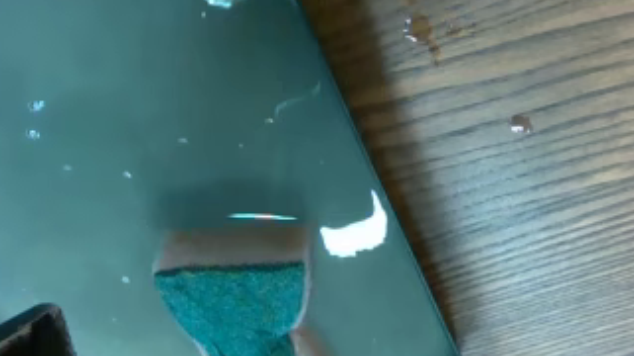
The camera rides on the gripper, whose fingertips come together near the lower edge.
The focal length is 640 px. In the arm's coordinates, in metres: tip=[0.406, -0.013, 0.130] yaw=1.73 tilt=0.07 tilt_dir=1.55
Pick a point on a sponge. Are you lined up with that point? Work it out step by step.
Sponge: pixel (230, 273)
Spot straight below the gripper: (350, 39)
Error right in the image: about -0.043 m
Error up in the image: about -0.074 m
Image right, in the arm's axes = (cos(yaw), sin(yaw)) = (cos(1.73), sin(1.73)) = (-0.159, 0.987)
Image up, in the arm's axes = (-sin(yaw), cos(yaw)) = (-0.987, -0.159)
Move = error right * image right + error up * image up = -0.043 * (-0.159, 0.987) + (-0.074) * (-0.987, -0.159) = (0.080, -0.031) m
New position = tip + move = (0.406, -0.013) + (0.080, -0.031) = (0.486, -0.044) m
Length of the move = sqrt(0.080^2 + (-0.031)^2) = 0.086 m
Lined up (within 0.02 m)? 0.086 >= 0.02, so no
